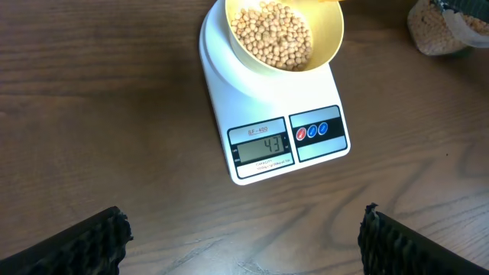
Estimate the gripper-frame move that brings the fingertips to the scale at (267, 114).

2.3 cm to the right, 2.6 cm down, 18.7 cm forward

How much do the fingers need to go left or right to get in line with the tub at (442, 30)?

25.6 cm to the right

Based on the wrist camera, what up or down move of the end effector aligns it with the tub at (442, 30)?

5.7 cm up

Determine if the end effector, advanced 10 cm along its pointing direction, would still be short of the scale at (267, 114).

yes

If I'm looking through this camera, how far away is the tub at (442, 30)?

approx. 32.0 cm

